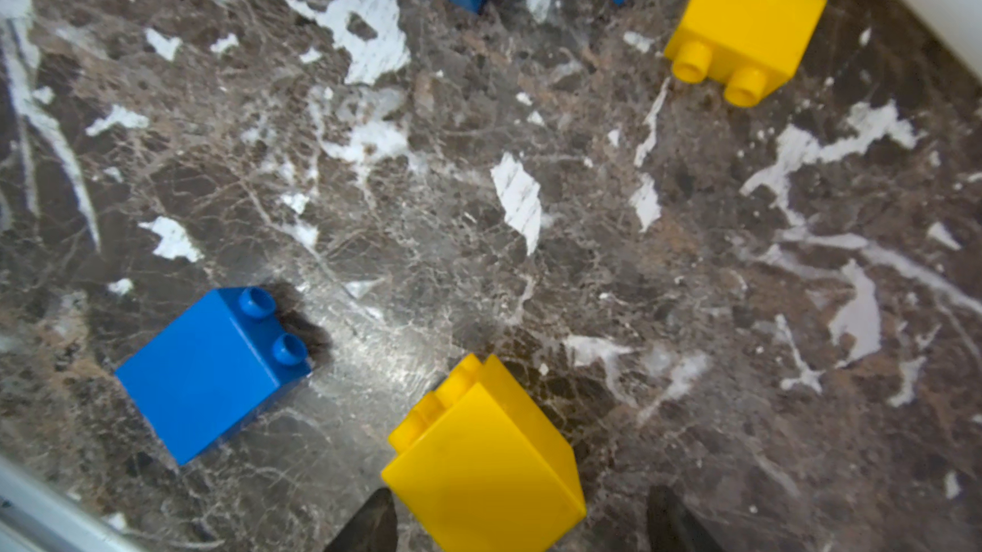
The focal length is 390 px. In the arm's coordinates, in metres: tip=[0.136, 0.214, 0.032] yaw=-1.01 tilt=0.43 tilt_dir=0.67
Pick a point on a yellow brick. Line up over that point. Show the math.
Yellow brick: pixel (484, 481)
Going straight down, the gripper lands at: (515, 509)
Gap right in the picture: about -0.007 m
Gap up in the picture: about 0.010 m
Picture right, in the arm's axes = (cos(yaw), sin(yaw)) = (cos(-1.01), sin(-1.01)) = (0.532, -0.847)
Picture up, in the arm's axes = (-sin(yaw), cos(yaw)) = (0.847, 0.532)
Move = gap right * picture right + gap up * picture up = -0.007 * (0.532, -0.847) + 0.010 * (0.847, 0.532) = (0.005, 0.011) m
Goal = tip + move = (0.136, 0.214) + (0.005, 0.011) = (0.141, 0.225) m
Distance to move = sqrt(0.005^2 + 0.011^2) = 0.012 m
Lined up to begin with (within 0.02 m)? 0.012 < 0.02, so yes
